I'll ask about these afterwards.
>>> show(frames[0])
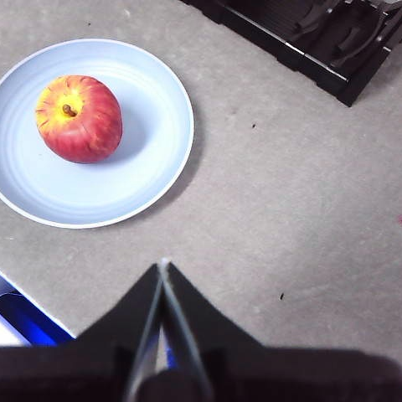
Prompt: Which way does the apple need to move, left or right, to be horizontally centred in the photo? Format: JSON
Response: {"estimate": "right"}

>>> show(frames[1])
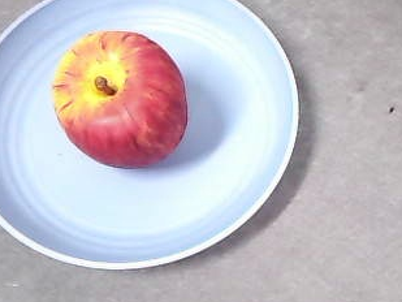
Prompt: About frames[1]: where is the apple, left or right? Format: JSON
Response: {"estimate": "left"}

